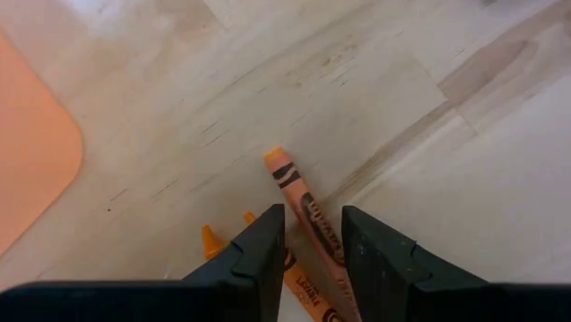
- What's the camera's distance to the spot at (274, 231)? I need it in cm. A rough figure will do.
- Approximately 8 cm.
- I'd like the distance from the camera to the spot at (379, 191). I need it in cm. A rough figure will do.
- Approximately 11 cm.
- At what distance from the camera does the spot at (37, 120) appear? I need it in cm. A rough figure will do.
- Approximately 13 cm.
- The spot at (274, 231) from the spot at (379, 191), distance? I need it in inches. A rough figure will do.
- Approximately 2 in.
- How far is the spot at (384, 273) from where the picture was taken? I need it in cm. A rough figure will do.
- Approximately 7 cm.
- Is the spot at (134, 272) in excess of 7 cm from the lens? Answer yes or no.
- Yes.
